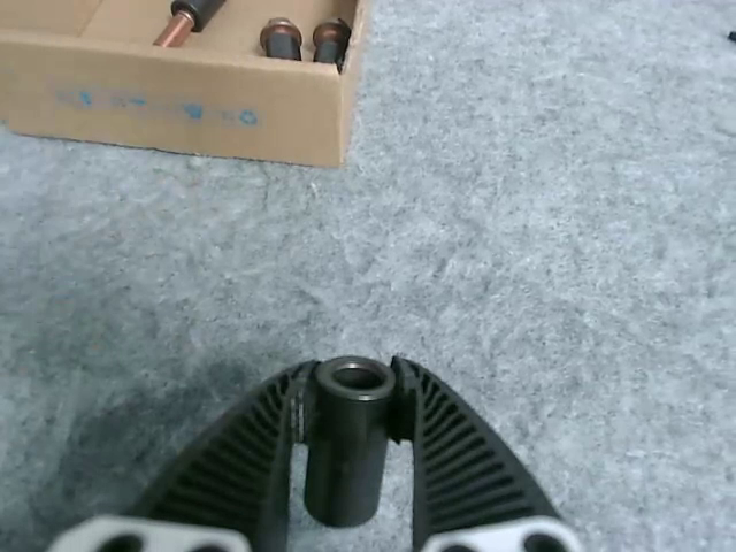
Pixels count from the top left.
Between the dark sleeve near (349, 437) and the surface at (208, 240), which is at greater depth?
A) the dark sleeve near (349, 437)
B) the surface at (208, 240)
B
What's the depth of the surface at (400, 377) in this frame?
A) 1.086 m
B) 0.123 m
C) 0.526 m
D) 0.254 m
B
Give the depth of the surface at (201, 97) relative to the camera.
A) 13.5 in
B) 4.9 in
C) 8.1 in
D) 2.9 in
C
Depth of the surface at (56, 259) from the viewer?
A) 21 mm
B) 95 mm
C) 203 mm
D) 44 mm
C
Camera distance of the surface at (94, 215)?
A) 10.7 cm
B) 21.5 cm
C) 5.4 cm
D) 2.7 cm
B
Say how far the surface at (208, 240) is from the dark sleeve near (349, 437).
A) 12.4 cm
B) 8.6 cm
A
